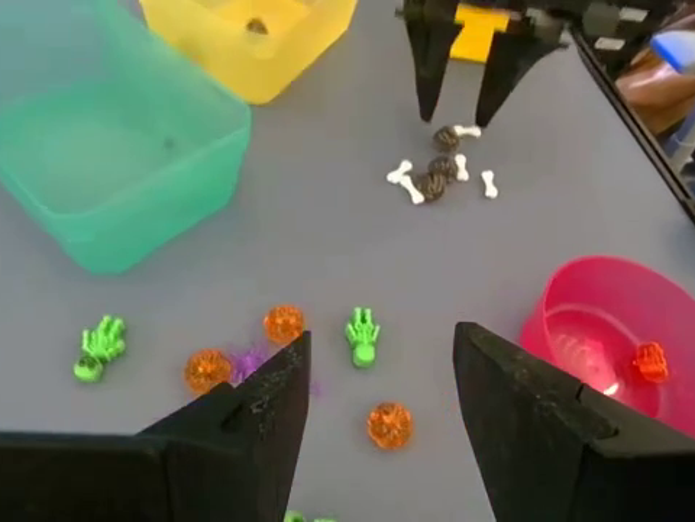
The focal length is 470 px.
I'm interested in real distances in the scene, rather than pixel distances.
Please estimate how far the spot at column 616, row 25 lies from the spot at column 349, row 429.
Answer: approx 32.0 centimetres
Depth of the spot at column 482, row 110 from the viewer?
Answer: 36.9 centimetres, roughly.
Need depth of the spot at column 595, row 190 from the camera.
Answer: It's roughly 40.0 centimetres from the lens.
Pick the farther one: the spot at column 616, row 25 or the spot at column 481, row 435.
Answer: It's the spot at column 616, row 25.
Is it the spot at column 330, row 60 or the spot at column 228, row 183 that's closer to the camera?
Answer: The spot at column 228, row 183, by the look of it.
